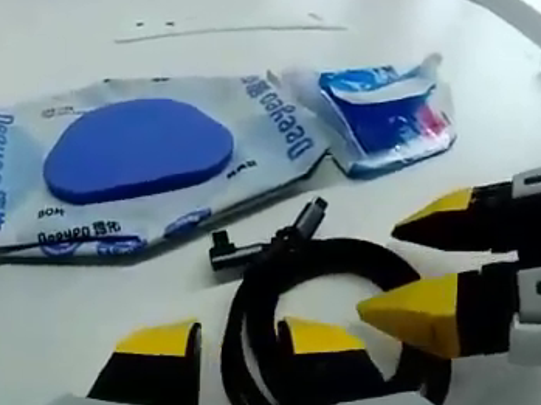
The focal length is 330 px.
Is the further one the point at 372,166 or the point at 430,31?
the point at 430,31

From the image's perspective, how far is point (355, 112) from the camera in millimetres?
203

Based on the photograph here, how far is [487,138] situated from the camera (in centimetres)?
28.9

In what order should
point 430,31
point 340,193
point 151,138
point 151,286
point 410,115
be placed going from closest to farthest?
point 151,286 → point 151,138 → point 340,193 → point 410,115 → point 430,31

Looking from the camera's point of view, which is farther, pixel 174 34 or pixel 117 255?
pixel 174 34

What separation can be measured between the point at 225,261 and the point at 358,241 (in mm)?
66

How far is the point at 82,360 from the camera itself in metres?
0.111

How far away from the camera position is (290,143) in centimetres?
19.3

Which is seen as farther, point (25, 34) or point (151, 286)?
point (25, 34)

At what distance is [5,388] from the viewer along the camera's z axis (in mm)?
90

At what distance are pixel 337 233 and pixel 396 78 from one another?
0.147 m

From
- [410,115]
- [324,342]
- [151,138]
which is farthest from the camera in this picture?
[410,115]

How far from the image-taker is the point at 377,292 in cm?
16.0

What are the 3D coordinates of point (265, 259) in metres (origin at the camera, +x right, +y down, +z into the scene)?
(-0.002, 0.026, 0.145)

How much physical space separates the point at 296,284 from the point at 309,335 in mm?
62

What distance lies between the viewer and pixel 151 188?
6.42 inches

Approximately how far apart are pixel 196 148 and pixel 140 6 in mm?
298

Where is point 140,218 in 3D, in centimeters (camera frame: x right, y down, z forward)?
(-6.3, 0.8, 15.2)

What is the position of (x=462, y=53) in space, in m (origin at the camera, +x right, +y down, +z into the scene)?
(0.352, -0.253, 0.469)

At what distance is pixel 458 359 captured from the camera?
5.60 inches

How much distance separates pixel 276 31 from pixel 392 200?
245 millimetres

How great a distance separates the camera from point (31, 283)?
12.4 centimetres

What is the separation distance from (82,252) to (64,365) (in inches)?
2.14
